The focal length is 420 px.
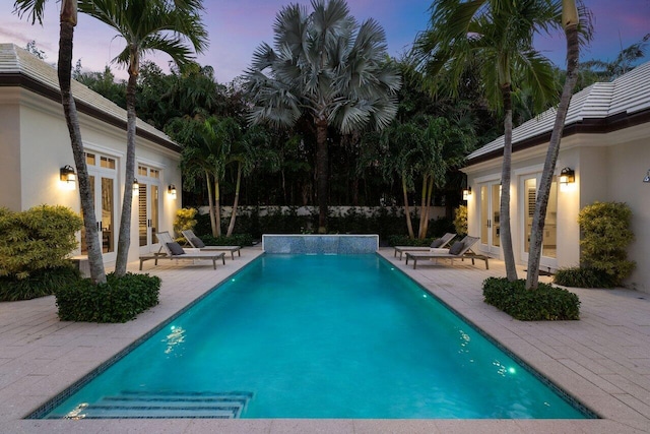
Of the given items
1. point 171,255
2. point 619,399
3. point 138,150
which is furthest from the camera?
point 138,150

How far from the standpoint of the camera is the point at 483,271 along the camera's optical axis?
34.7ft

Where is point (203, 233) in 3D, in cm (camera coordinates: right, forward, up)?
(-577, 1975, -77)

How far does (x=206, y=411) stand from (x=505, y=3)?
6.22 m

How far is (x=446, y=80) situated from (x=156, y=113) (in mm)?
16902

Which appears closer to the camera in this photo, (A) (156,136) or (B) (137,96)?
(A) (156,136)

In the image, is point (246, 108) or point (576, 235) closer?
point (576, 235)

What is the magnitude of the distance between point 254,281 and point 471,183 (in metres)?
9.57

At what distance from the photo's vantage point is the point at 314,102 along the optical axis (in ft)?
54.1

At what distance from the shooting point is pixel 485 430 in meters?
2.98

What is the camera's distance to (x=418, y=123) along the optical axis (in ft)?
62.4

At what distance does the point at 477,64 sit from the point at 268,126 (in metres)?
11.6

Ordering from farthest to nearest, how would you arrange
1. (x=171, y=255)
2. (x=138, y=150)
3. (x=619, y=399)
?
(x=138, y=150), (x=171, y=255), (x=619, y=399)

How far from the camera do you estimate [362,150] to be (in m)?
17.4

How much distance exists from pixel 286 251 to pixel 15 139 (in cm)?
993

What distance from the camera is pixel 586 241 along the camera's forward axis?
26.1 ft

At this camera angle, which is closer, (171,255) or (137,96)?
(171,255)

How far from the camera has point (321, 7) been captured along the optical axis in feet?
50.4

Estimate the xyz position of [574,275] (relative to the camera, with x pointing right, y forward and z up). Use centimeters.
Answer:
(494, 823, -117)

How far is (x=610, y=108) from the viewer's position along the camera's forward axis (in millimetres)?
8664

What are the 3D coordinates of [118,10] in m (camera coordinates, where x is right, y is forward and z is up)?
(-3.06, 6.15, 3.06)

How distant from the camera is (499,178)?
1306 centimetres

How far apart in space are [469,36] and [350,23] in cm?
1021
